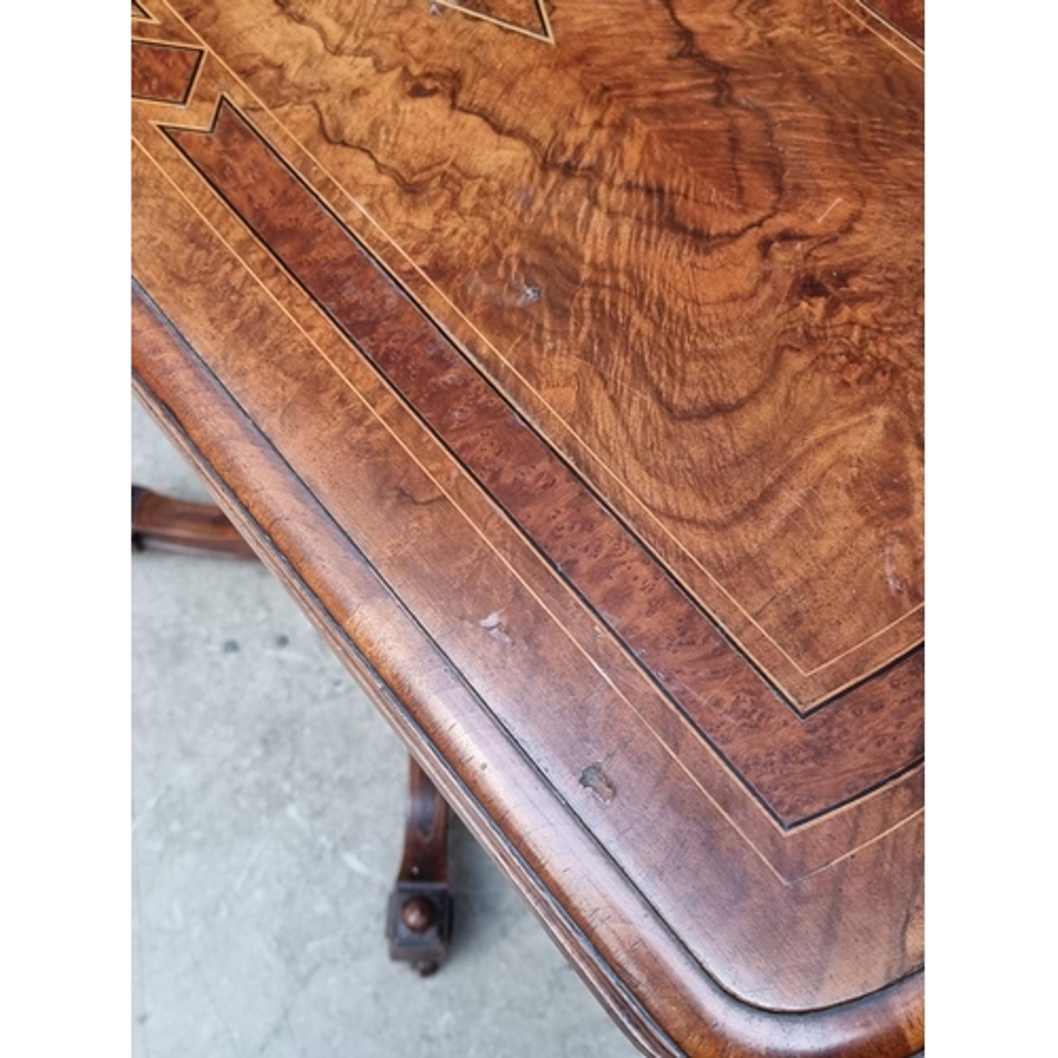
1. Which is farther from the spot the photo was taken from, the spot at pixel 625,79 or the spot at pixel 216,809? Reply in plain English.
The spot at pixel 216,809, it's more distant.
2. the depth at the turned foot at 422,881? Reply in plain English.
Roughly 1.66 meters.
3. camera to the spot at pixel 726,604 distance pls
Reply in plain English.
1.08 meters or so.
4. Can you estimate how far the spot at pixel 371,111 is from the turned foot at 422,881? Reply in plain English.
approx 0.75 meters
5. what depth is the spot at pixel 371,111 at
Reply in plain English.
It's about 1.23 meters away.
